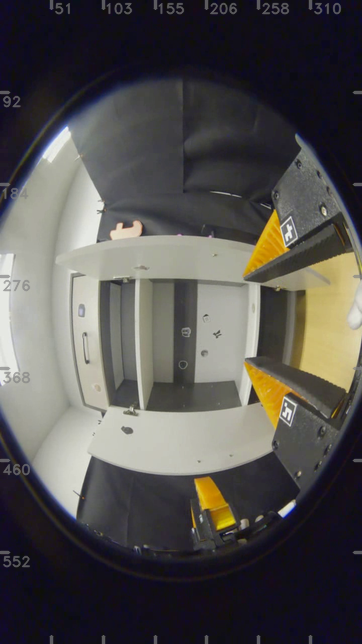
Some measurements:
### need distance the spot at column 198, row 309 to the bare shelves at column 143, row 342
Approximately 0.350 m.

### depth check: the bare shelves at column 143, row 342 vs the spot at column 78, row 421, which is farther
The spot at column 78, row 421.

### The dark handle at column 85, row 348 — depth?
Approximately 0.474 m.

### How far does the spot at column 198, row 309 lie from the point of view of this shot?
Approximately 0.764 m.

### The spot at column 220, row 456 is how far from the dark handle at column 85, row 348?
Approximately 0.610 m.

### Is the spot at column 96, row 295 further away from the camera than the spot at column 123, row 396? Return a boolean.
False

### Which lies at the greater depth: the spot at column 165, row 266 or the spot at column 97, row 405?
The spot at column 97, row 405.

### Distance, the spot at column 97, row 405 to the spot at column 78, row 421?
Approximately 1.256 m.

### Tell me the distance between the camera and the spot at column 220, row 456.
Approximately 0.320 m.

